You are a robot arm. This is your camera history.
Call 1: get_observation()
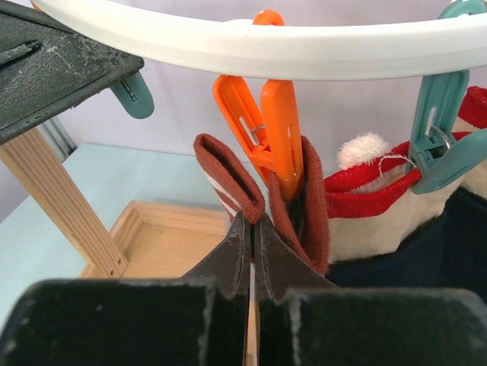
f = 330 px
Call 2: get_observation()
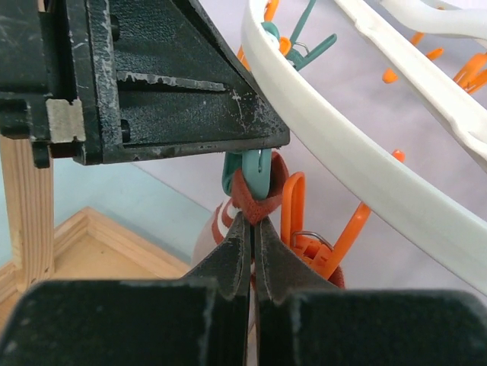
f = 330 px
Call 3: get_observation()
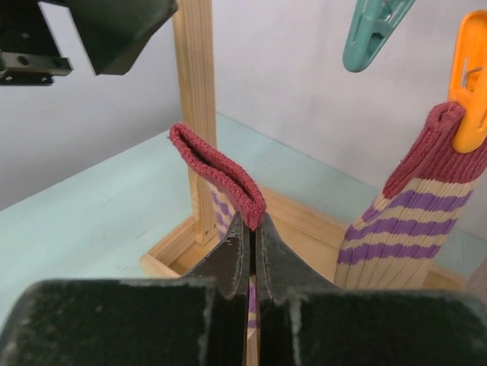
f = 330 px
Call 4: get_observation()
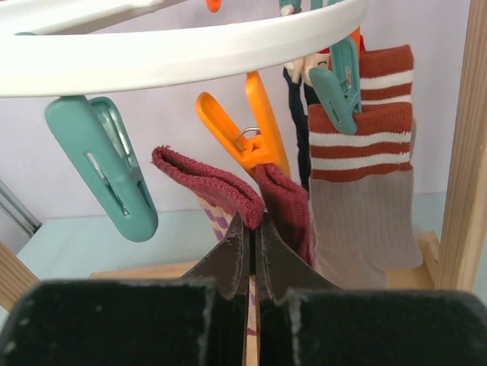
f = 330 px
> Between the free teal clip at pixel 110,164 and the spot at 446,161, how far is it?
0.577 m.
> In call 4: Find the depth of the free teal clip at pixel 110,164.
0.118 m.
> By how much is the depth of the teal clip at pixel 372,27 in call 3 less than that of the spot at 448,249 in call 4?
0.166 m.
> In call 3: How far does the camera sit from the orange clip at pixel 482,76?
0.131 m.
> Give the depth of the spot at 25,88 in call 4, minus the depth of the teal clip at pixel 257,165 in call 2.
-0.039 m.
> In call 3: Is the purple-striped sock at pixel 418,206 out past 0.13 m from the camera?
Yep.
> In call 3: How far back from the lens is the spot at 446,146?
0.145 m.
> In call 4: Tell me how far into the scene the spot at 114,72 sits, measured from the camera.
0.102 m.
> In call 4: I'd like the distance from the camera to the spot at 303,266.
0.085 m.
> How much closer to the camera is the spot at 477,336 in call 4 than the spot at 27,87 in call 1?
0.096 m.
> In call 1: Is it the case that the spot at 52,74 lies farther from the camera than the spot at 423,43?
Yep.
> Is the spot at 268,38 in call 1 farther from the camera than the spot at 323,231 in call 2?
Nope.
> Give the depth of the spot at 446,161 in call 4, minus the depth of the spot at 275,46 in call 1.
0.456 m.
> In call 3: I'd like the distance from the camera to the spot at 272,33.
0.649 m.
